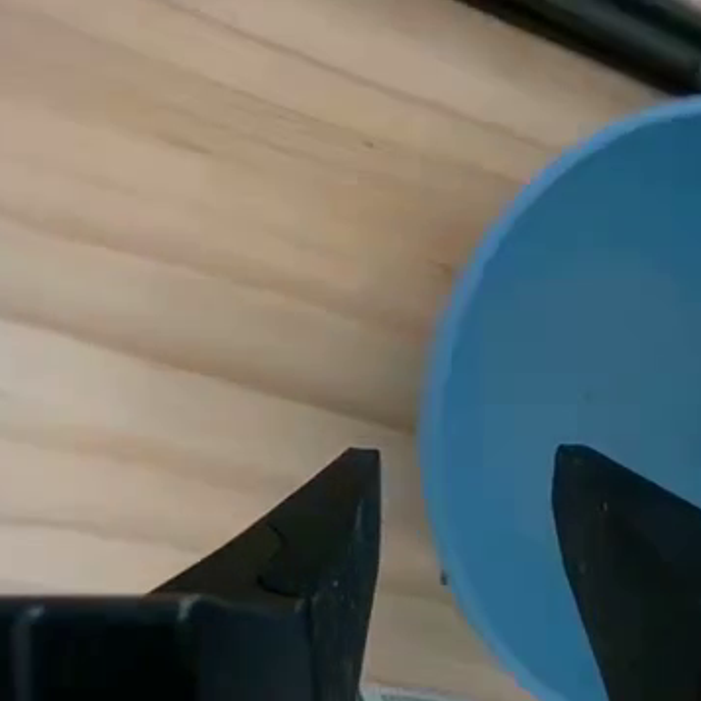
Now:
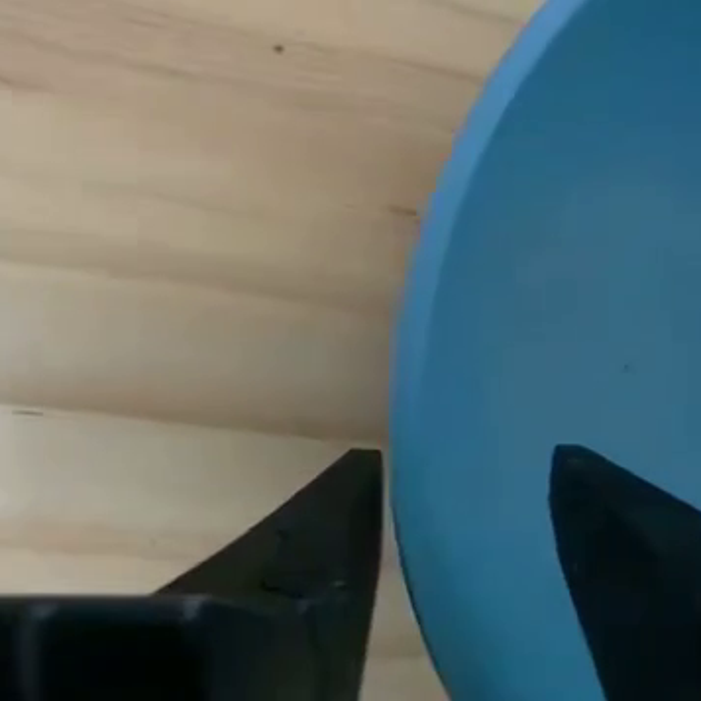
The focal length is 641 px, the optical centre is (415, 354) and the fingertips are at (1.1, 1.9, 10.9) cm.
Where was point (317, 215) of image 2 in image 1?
[378, 259]
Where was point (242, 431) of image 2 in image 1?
[302, 403]
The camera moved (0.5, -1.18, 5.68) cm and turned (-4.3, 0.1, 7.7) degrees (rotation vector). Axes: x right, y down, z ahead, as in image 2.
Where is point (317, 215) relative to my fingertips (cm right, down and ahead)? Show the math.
Match in image 1: (378, 259)
Lens distortion: small
With the camera's turn undone = (378, 259) rotated by (4.3, -0.1, -7.7) degrees = (361, 215)
Shift in x = 361 - 317 = 44 px
Pixels from centre = 361 - 415 = -54 px
Depth = (focal length · move right - pixels from centre · move ahead) / shift = (641 · 0.5 - (-54) · 5.68) / 44 = (320.5 - (-306.72)) / 44 = 627.22 / 44 = 14.3 cm
Right of the camera = (x - centre x) · depth / focal length = (317 - 415) · 14.3 / 641 = -2.2 cm
Down from the camera = (y - centre y) · depth / focal length = (215 - 354) · 14.3 / 641 = -3.1 cm
Offset = (right, down, depth) - fingertips = (-2.2, -3.1, 14.3) - (1.1, 1.9, 10.9) = (-3.3, -5.0, 3.4) cm
Between the fingers? no
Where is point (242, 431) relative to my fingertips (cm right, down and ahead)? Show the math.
Match in image 1: (302, 403)
Lens distortion: small
With the camera's turn undone = (302, 403) rotated by (4.3, -0.1, -7.7) degrees = (306, 370)
Shift in x = 306 - 242 = 64 px
Pixels from centre = 306 - 415 = -109 px
Depth = (focal length · move right - pixels from centre · move ahead) / shift = (641 · 0.5 - (-109) · 5.68) / 64 = (320.5 - (-619.12)) / 64 = 939.62 / 64 = 14.7 cm
Right of the camera = (x - centre x) · depth / focal length = (242 - 415) · 14.7 / 641 = -4.0 cm
Down from the camera = (y - centre y) · depth / focal length = (431 - 354) · 14.7 / 641 = 1.8 cm
Offset = (right, down, depth) - fingertips = (-4.0, 1.8, 14.7) - (1.1, 1.9, 10.9) = (-5.1, -0.1, 3.8) cm
Between the fingers? no
